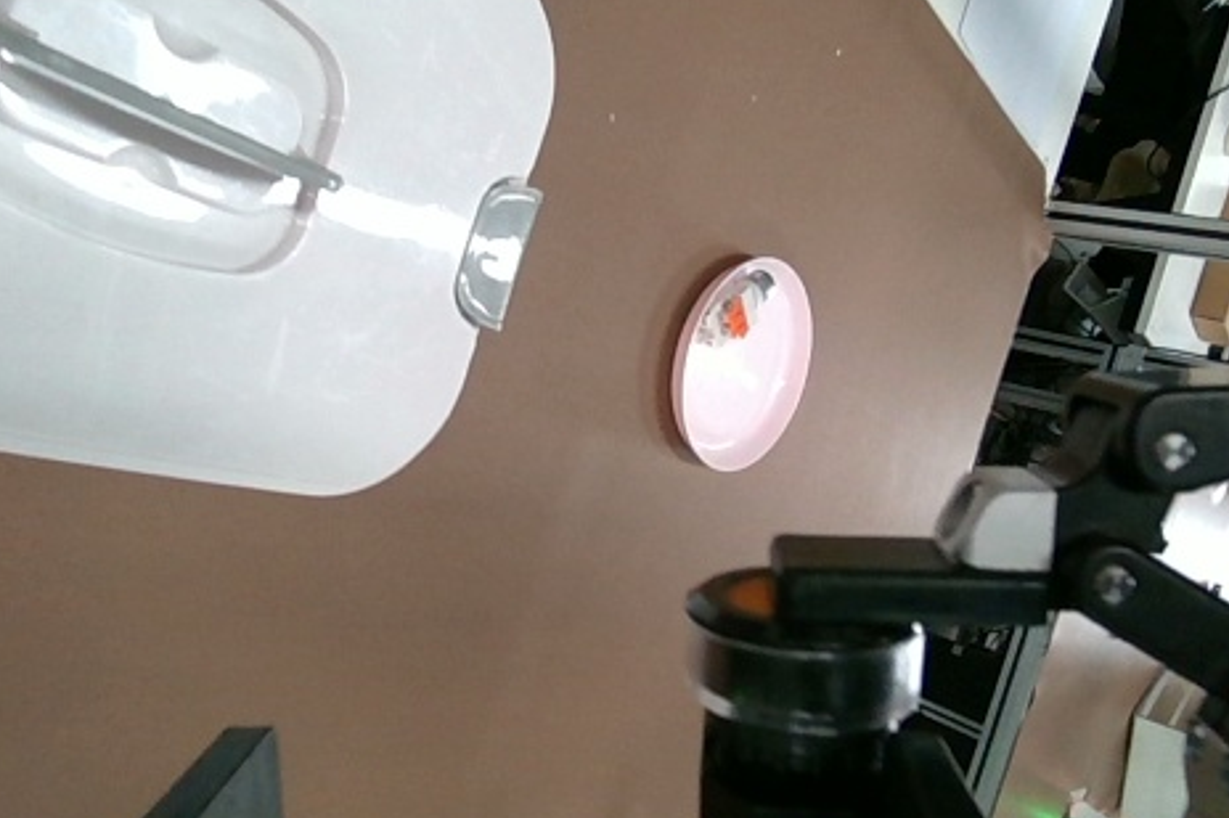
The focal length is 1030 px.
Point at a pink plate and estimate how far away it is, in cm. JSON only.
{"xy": [745, 350], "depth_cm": 86.1}
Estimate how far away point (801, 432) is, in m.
0.987
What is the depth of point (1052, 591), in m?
0.167
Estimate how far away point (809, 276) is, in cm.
93.3
